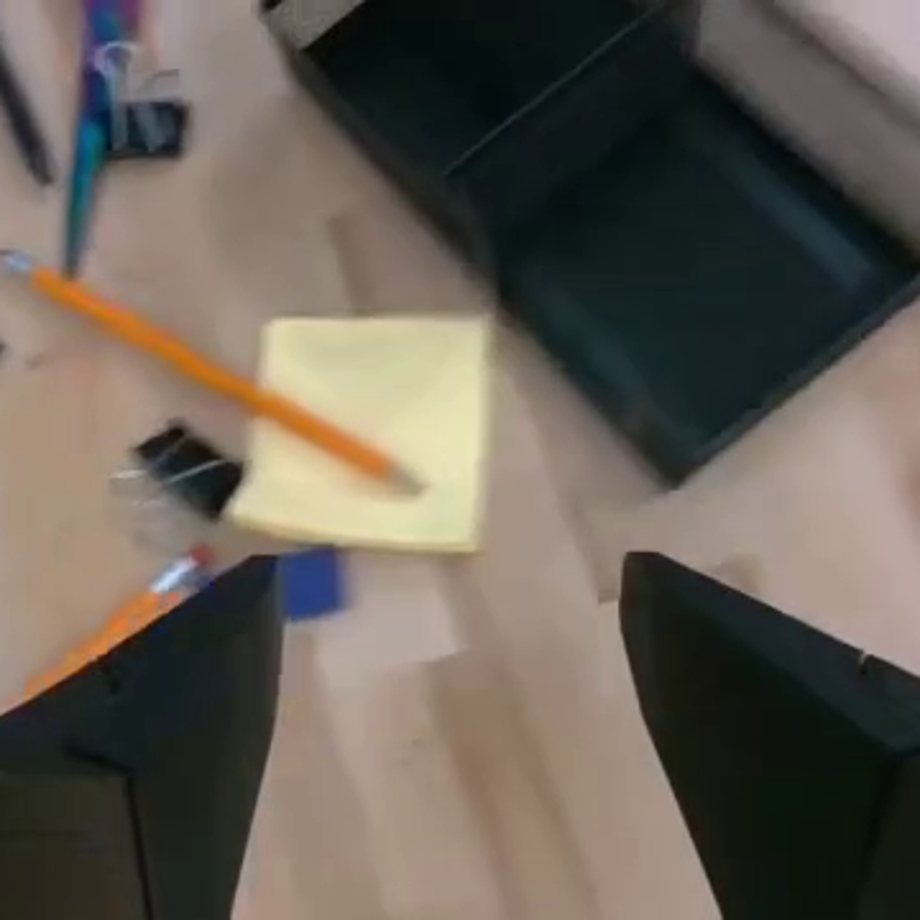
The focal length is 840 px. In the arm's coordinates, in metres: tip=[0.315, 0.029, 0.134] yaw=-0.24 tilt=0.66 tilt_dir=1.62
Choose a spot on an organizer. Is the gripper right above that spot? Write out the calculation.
Organizer: pixel (704, 190)
Spot straight below the gripper: (535, 644)
Offset right in the picture ≈ 0.060 m
Offset up in the picture ≈ 0.141 m
Picture right, in the arm's axes = (cos(yaw), sin(yaw)) = (cos(-0.24), sin(-0.24)) = (0.971, -0.238)
Picture up, in the arm's axes = (-sin(yaw), cos(yaw)) = (0.238, 0.971)
Move = offset right × picture right + offset up × picture up = 0.060 × (0.971, -0.238) + 0.141 × (0.238, 0.971) = (0.092, 0.123) m
New position = tip + move = (0.315, 0.029) + (0.092, 0.123) = (0.407, 0.152) m
Distance to move = √(0.092² + 0.123²) = 0.154 m
Lined up (within 0.02 m)? 0.154 ≥ 0.02, so no
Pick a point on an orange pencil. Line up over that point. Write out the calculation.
Orange pencil: pixel (123, 323)
Spot straight below the gripper: (535, 644)
Offset right in the picture ≈ -0.136 m
Offset up in the picture ≈ 0.111 m
Picture right, in the arm's axes = (cos(yaw), sin(yaw)) = (cos(-0.24), sin(-0.24)) = (0.971, -0.238)
Picture up, in the arm's axes = (-sin(yaw), cos(yaw)) = (0.238, 0.971)
Move = offset right × picture right + offset up × picture up = -0.136 × (0.971, -0.238) + 0.111 × (0.238, 0.971) = (-0.106, 0.140) m
New position = tip + move = (0.315, 0.029) + (-0.106, 0.140) = (0.209, 0.169) m
Distance to move = √((-0.106)² + 0.140²) = 0.176 m
Lined up before the move (within 0.02 m)? 0.176 ≥ 0.02, so no
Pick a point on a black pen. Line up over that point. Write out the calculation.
Black pen: pixel (26, 136)
Spot straight below the gripper: (535, 644)
Offset right in the picture ≈ -0.186 m
Offset up in the picture ≈ 0.194 m
Picture right, in the arm's axes = (cos(yaw), sin(yaw)) = (cos(-0.24), sin(-0.24)) = (0.971, -0.238)
Picture up, in the arm's axes = (-sin(yaw), cos(yaw)) = (0.238, 0.971)
Move = offset right × picture right + offset up × picture up = -0.186 × (0.971, -0.238) + 0.194 × (0.238, 0.971) = (-0.134, 0.233) m
New position = tip + move = (0.315, 0.029) + (-0.134, 0.233) = (0.181, 0.262) m
Distance to move = √((-0.134)² + 0.233²) = 0.269 m
Lined up before the move (within 0.02 m)? 0.269 ≥ 0.02, so no
